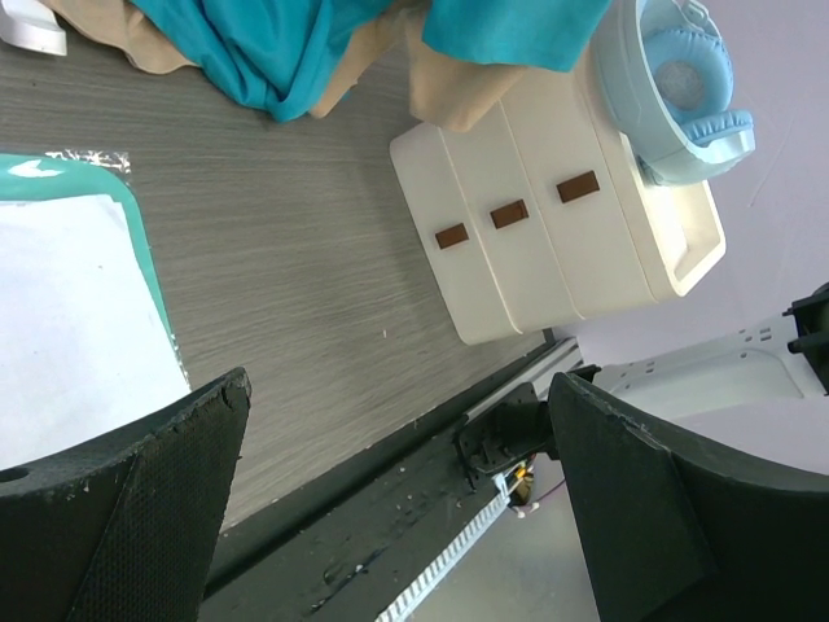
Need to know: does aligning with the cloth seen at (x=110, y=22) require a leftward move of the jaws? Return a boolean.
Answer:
true
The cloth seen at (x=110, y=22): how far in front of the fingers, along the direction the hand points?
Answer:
12.3 in
